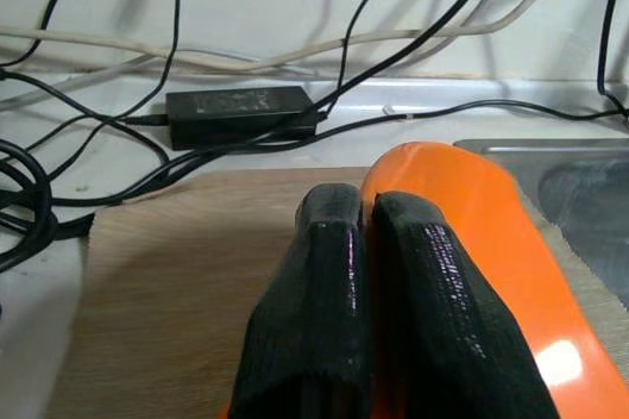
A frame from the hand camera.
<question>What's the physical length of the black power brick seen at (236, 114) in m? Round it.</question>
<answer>0.13 meters.</answer>
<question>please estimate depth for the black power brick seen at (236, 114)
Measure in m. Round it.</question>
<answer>0.42 meters.</answer>
